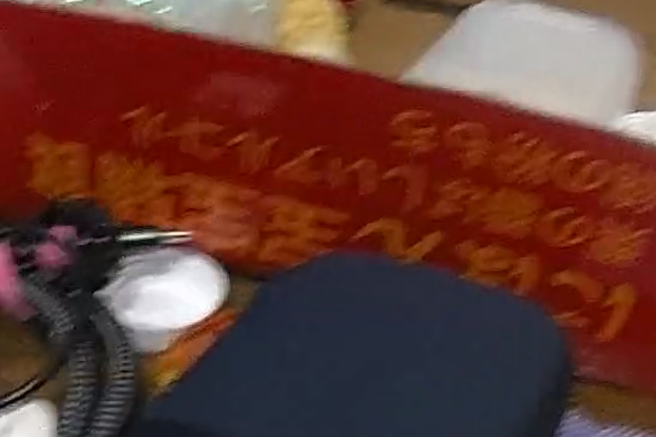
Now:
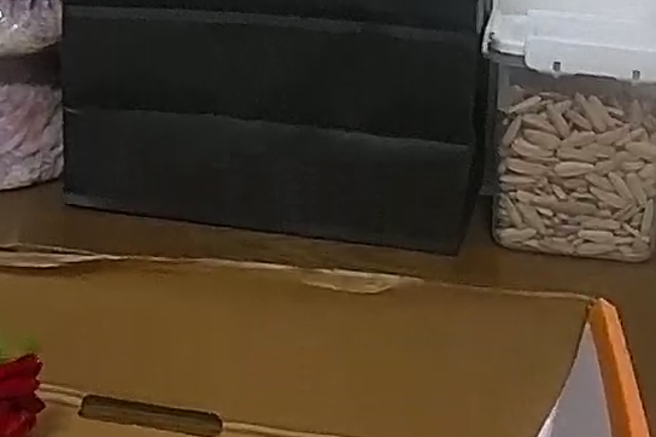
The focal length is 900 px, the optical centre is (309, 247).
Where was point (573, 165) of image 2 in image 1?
out of view
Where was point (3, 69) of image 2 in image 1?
out of view
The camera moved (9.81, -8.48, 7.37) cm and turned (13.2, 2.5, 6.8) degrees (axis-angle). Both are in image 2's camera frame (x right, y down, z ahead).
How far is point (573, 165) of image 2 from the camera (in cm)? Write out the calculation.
Same point in image 1: out of view, so can't triangulate
Depth by eye ≈ 47.7 cm
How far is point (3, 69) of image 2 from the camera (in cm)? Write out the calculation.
Same point in image 1: out of view, so can't triangulate
Depth by eye ≈ 55.5 cm
